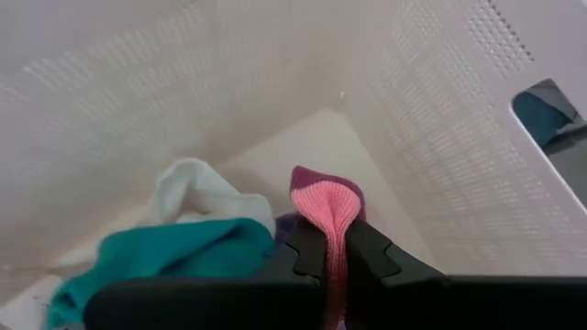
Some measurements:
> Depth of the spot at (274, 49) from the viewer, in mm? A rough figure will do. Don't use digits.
One hundred eighty-seven millimetres
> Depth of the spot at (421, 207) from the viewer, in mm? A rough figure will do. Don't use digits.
Two hundred seventy-five millimetres
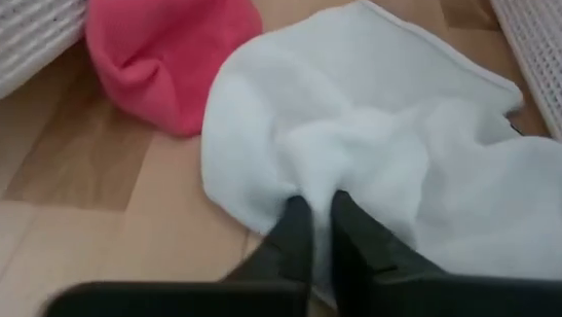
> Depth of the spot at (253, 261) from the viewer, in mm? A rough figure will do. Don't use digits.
Sixty-six millimetres
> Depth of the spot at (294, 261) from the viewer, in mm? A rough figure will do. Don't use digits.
Sixty-seven millimetres
